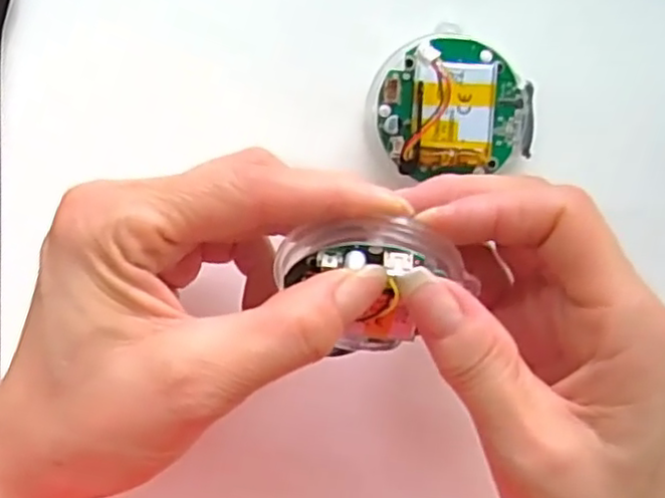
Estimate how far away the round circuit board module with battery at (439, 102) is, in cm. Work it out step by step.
Opposite edges: (365, 109), (534, 109)
Physical size: about 6.2 cm
Size in pixels = 534 - 365 = 169 px
Focal length: about 680 px
Depth = focal length * physical size / size in pixels = 680 * 6.2 / 169 = 24.9 cm
